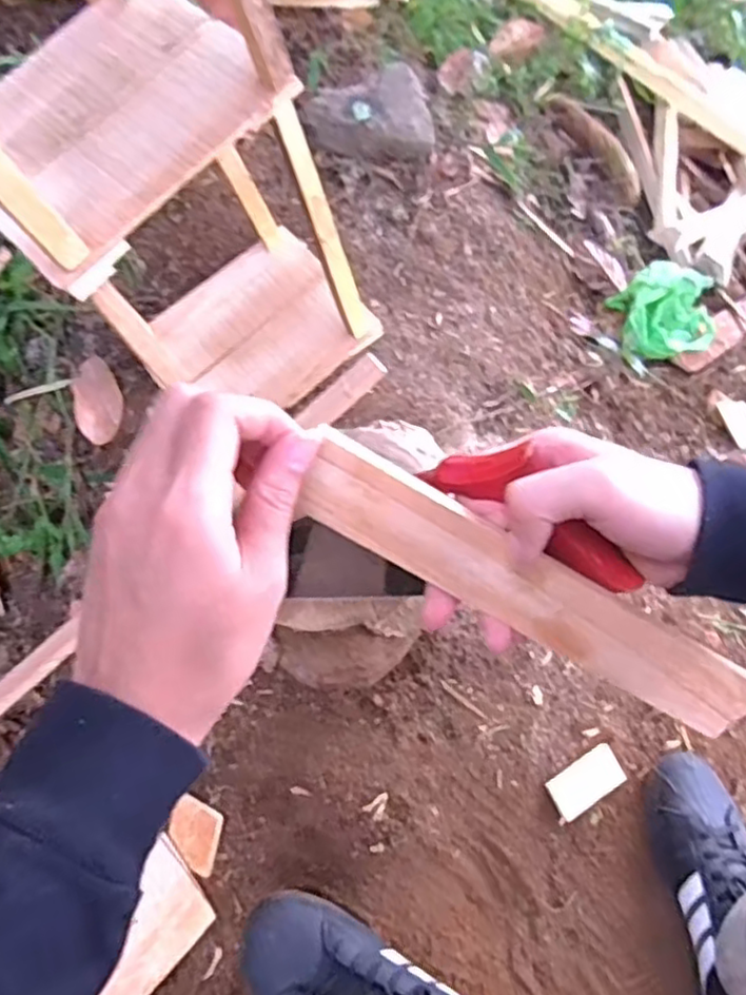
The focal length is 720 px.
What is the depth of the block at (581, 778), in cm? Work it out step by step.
Endpoints: (554, 805), (617, 759)
Real span ~ 7.5 cm
Apparent span = sqrt((617 - 554)**2 + (805 - 759)**2) = 78 px
Depth = focal length * real span / apparent span = 720 * 7.5 / 78 = 69.2 cm
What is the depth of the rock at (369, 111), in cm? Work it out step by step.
Endpoints: (302, 111), (430, 111)
Real span ~ 17.4 cm
Apparent span = 430 - 302 = 128 px
Depth = focal length * real span / apparent span = 720 * 17.4 / 128 = 97.9 cm
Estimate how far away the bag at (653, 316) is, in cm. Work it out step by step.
Endpoints: (606, 307), (706, 308)
Real span ~ 15.0 cm
Apparent span = sqrt((706 - 606)**2 + (308 - 307)**2) = 100 px
Depth = focal length * real span / apparent span = 720 * 15.0 / 100 = 108.0 cm
